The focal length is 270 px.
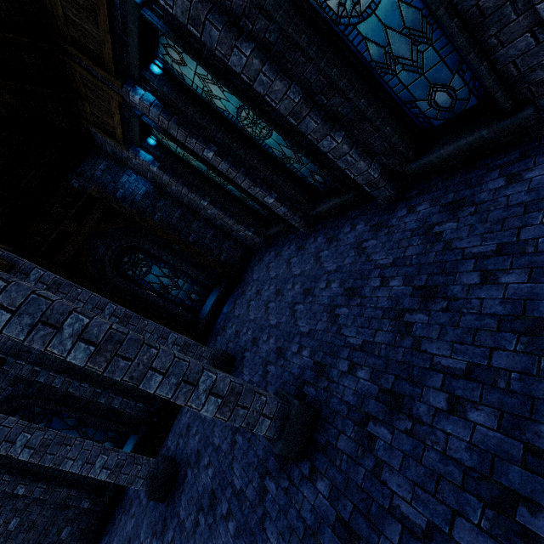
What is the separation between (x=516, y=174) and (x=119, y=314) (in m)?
7.87

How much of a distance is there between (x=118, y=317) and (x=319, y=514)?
5690mm

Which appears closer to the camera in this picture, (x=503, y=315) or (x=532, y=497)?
(x=532, y=497)

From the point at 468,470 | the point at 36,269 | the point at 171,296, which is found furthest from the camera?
the point at 171,296

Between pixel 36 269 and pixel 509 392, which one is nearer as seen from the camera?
pixel 509 392

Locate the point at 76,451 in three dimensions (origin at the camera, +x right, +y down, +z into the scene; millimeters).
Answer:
(-4364, 4004, 6059)

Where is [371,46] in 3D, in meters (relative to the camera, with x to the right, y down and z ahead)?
(1.37, -3.09, 3.72)

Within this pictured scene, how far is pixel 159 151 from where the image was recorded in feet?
27.9

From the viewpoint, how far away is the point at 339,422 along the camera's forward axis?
3775mm

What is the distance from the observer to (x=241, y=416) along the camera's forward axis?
3.64m

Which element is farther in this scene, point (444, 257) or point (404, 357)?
point (444, 257)

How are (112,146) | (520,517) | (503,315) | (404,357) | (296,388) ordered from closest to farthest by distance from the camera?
(520,517)
(503,315)
(404,357)
(296,388)
(112,146)

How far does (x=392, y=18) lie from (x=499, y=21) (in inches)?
45.7

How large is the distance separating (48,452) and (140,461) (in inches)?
76.5

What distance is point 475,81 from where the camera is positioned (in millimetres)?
3545

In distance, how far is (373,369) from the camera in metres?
3.78

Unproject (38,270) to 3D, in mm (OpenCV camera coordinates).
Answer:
(-5137, -28, 5988)

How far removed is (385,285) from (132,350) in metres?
3.77

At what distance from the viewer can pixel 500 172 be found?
12.4 feet

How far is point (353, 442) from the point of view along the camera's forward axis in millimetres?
3449

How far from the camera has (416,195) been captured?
5016 millimetres

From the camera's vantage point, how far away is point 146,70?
18.5 ft

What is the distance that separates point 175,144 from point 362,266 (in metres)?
6.65
